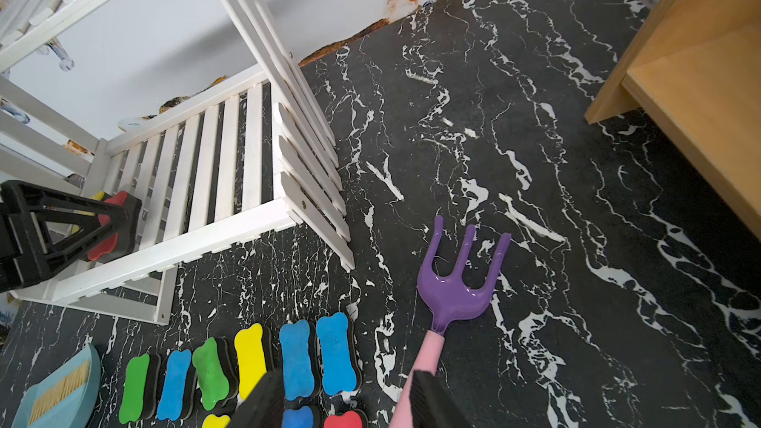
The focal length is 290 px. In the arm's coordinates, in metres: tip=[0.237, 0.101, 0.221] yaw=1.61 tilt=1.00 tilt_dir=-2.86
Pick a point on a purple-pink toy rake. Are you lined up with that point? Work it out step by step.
Purple-pink toy rake: pixel (455, 282)
Spot straight below the gripper: (429, 386)
Offset right in the picture ≈ 0.037 m
Offset up in the picture ≈ 0.088 m
Picture right, in the arm's axes = (cos(yaw), sin(yaw)) = (cos(1.61), sin(1.61)) = (-0.039, 0.999)
Picture up, in the arm's axes = (-sin(yaw), cos(yaw)) = (-0.999, -0.039)
Move = offset right · picture right + offset up · picture up = 0.037 · (-0.039, 0.999) + 0.088 · (-0.999, -0.039) = (-0.089, 0.034) m
Target = tip + move = (0.237, 0.101) + (-0.089, 0.034) = (0.148, 0.135) m
Distance to move = √((-0.089)² + 0.034²) = 0.095 m
Lined up (within 0.02 m)? 0.095 ≥ 0.02, so no
